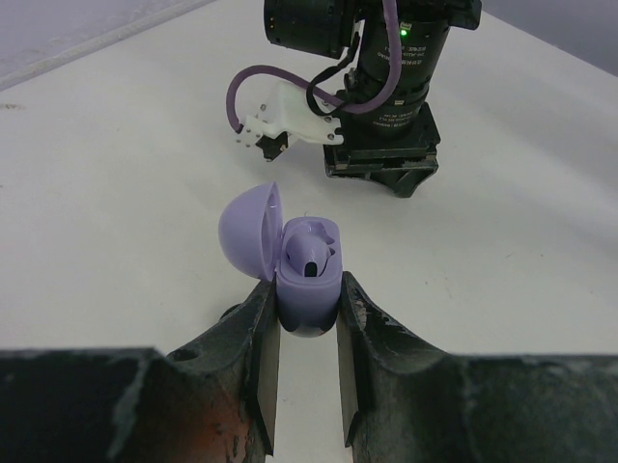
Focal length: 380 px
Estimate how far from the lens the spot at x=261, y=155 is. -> About 42.7 cm from the camera.
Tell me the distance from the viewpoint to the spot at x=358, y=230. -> Maybe 38.2 cm.
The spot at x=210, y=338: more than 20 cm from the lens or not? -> no
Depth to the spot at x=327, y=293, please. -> Approximately 10.9 cm.
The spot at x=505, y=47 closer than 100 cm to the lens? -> yes
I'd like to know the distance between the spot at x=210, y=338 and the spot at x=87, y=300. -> Around 30.4 cm, point to point.
